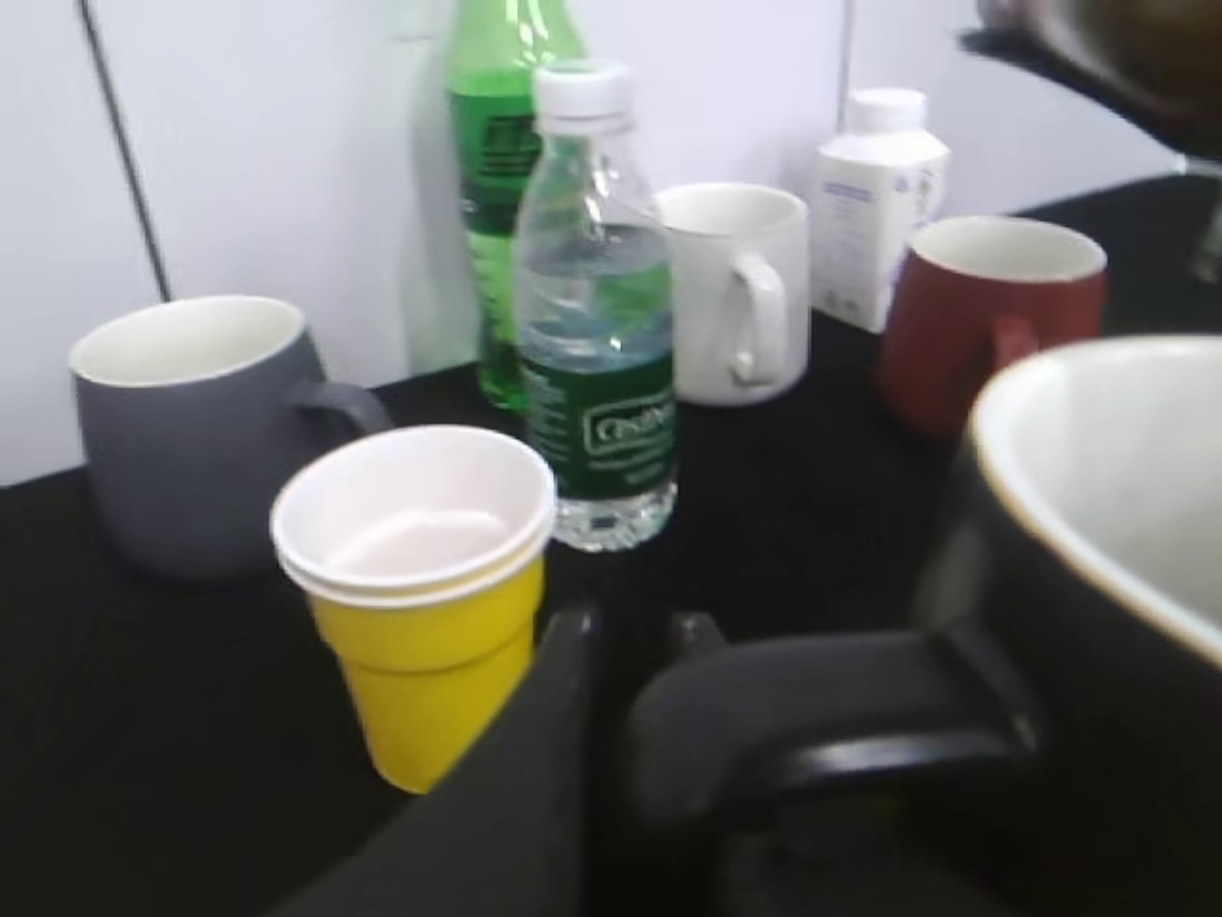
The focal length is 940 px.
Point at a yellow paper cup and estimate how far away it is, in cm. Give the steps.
Pixel: (424, 593)
Edge pixels: (329, 645), (546, 546)
Apparent span = sqrt((546 - 329)^2 + (645 - 546)^2) = 239 px
Physical span ≈ 5.9 cm
Distance from the camera = focal length * physical span / apparent span = 940 * 5.9 / 239 = 23.2 cm
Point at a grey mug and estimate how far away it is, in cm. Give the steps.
Pixel: (182, 428)
Edge pixels: (99, 511), (281, 301)
Apparent span = sqrt((281 - 99)^2 + (511 - 301)^2) = 278 px
Physical span ≈ 10.0 cm
Distance from the camera = focal length * physical span / apparent span = 940 * 10.0 / 278 = 33.8 cm
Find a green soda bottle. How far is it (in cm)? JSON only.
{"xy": [501, 172], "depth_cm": 39.6}
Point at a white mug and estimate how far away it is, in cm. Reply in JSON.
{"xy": [737, 287], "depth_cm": 42.6}
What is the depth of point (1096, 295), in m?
0.384
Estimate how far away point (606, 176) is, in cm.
30.9
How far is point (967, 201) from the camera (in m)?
0.681
